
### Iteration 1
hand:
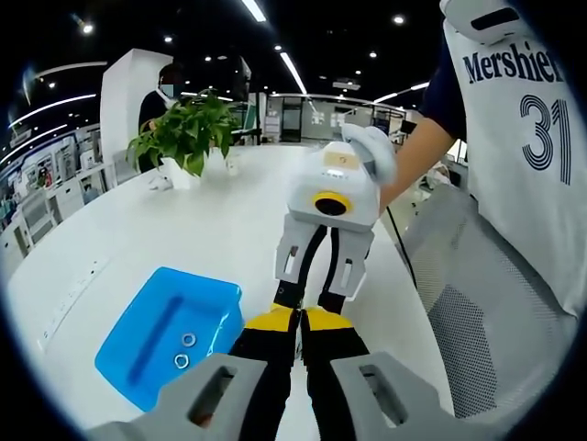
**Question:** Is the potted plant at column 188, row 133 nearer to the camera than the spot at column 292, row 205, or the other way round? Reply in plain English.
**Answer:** Of the two, the spot at column 292, row 205 and the potted plant at column 188, row 133, the one nearest the camera is the spot at column 292, row 205.

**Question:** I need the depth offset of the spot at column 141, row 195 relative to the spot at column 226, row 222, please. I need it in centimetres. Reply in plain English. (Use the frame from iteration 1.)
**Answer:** The spot at column 141, row 195 is farther from the camera than the spot at column 226, row 222 by 15 cm.


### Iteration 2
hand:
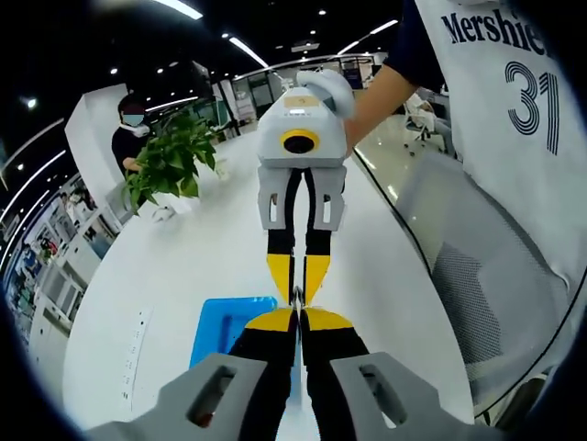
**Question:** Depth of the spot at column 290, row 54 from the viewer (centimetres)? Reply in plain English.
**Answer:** The range from the camera to the spot at column 290, row 54 is 413 cm.

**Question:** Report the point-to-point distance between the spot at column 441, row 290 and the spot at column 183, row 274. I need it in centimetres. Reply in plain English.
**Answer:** The actual distance between the spot at column 441, row 290 and the spot at column 183, row 274 is close to 54 cm.


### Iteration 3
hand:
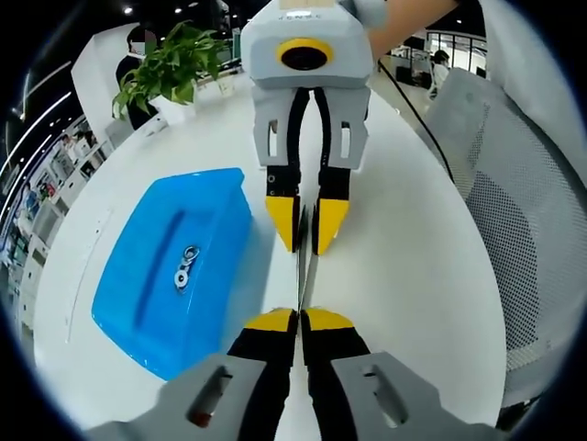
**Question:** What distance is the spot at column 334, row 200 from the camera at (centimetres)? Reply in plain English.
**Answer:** The distance from the camera to the spot at column 334, row 200 is 13 cm.

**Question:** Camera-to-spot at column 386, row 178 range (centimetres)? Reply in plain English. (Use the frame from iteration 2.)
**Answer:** Relative to the camera, the spot at column 386, row 178 sits at a depth of 192 cm.

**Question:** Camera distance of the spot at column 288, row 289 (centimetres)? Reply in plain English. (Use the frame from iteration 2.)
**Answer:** Along the camera's viewing axis, the spot at column 288, row 289 is 16 cm out.

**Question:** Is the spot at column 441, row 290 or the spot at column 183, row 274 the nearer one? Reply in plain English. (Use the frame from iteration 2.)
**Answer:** Depth-wise, of the spot at column 441, row 290 and the spot at column 183, row 274, the nearer is the spot at column 441, row 290.

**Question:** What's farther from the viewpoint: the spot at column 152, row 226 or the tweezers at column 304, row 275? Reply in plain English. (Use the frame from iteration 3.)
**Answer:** Of the spot at column 152, row 226 and the tweezers at column 304, row 275, the more distant from the viewpoint is the spot at column 152, row 226.

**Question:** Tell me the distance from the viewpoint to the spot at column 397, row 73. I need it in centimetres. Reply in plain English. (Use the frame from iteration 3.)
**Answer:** From the lens, the spot at column 397, row 73 is about 291 cm away.

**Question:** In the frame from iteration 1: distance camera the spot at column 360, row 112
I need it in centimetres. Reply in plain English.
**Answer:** Measured from the camera, the spot at column 360, row 112 is 507 cm away.

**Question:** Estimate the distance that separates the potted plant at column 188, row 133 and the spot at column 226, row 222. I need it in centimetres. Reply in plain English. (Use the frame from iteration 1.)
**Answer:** From the potted plant at column 188, row 133 to the spot at column 226, row 222 it is 28 cm.

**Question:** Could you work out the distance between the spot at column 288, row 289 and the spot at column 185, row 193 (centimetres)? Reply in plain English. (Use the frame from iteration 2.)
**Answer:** The Euclidean distance from the spot at column 288, row 289 to the spot at column 185, row 193 measures 54 cm.

